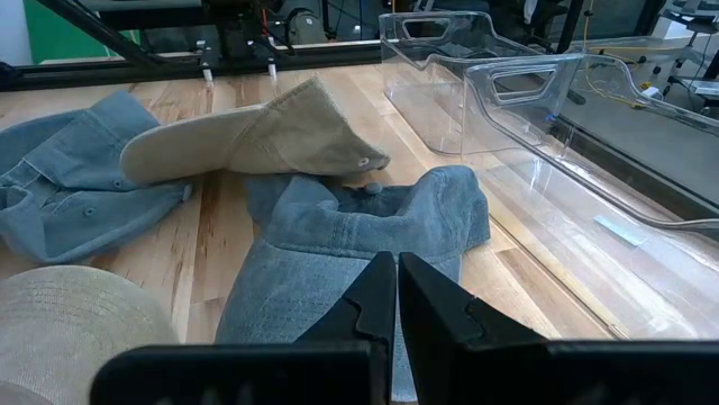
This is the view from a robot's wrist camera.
**Compute the depth of the point at column 87, row 372 in camera coordinates.
(a) 17.2 cm (b) 11.3 cm**
a

**Compute the depth of the point at column 69, row 286 in camera coordinates.
(a) 12.1 cm (b) 34.7 cm (c) 20.5 cm (d) 58.7 cm**
c

**Compute the depth of the point at column 654, row 232 in camera coordinates.
(a) 31.0 cm (b) 43.6 cm**
a

**Compute the depth of the point at column 597, row 222 in camera coordinates.
(a) 32.1 cm (b) 18.2 cm**
a

**Compute the depth of the point at column 310, row 151 in camera coordinates.
(a) 45.7 cm (b) 18.4 cm (c) 29.0 cm (d) 72.0 cm**
c

**Compute the depth of the point at column 524, row 239 in camera coordinates.
(a) 30.3 cm (b) 19.1 cm (c) 7.6 cm (d) 12.1 cm**
a

**Find out if the point at column 355, row 255 is farther than 39 cm from the camera
(a) No (b) Yes**
a

